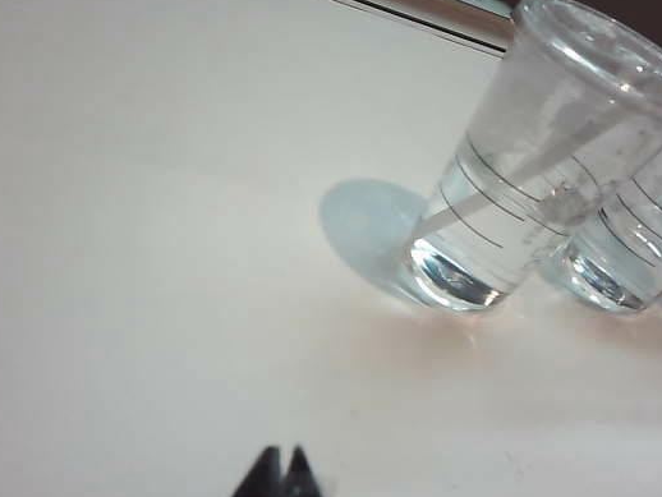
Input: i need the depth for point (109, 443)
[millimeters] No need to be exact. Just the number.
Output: 203
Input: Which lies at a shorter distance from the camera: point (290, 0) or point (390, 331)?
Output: point (390, 331)
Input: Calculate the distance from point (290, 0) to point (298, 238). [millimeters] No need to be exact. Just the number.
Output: 331
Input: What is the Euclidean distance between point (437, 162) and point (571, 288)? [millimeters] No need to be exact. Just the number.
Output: 132
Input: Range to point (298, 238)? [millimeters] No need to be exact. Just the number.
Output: 315
